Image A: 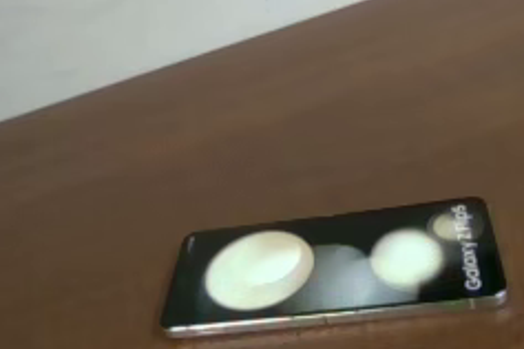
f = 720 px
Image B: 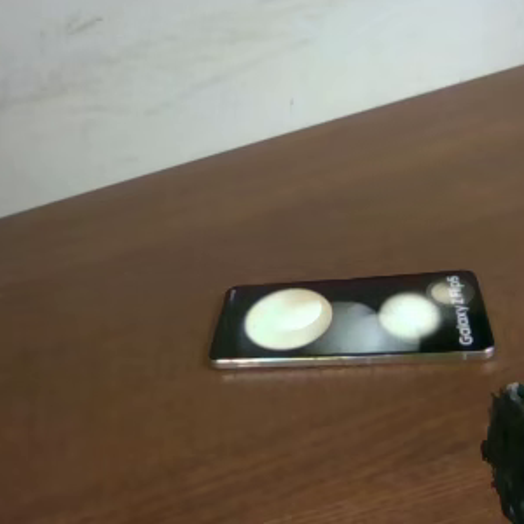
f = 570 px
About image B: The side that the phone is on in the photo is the right.
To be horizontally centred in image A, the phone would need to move left.
